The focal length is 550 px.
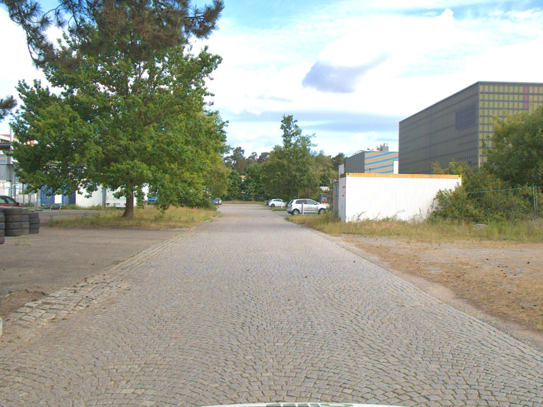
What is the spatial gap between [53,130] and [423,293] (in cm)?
2003

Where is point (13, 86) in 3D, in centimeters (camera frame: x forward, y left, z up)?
(2776, 1298, 560)

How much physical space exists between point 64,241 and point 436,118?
4168cm

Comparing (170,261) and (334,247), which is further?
(334,247)

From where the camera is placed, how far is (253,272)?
11.5 m

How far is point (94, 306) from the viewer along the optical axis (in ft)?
25.9

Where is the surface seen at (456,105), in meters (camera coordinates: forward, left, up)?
(47.37, -16.11, 8.08)

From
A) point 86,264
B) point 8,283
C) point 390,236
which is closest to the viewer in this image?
point 8,283

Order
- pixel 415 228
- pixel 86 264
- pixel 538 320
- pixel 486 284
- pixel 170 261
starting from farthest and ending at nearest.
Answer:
pixel 415 228 > pixel 170 261 > pixel 86 264 > pixel 486 284 > pixel 538 320

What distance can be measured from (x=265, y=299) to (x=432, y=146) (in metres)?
48.0

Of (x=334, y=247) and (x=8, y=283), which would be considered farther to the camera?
(x=334, y=247)

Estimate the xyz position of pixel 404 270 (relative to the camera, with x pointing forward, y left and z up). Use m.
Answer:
(12.09, -2.94, -1.41)

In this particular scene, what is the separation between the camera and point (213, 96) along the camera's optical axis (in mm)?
30024

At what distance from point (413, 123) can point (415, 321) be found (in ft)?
181

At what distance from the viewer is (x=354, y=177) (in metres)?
28.3

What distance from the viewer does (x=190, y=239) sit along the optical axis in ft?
70.1

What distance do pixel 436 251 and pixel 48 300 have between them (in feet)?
38.1

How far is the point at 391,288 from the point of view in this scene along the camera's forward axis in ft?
31.3

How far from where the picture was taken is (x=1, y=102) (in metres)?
11.1

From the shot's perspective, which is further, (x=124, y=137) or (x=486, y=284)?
(x=124, y=137)

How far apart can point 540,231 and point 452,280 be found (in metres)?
11.8

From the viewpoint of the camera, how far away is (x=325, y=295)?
28.8 feet

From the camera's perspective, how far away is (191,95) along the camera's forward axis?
28.1m
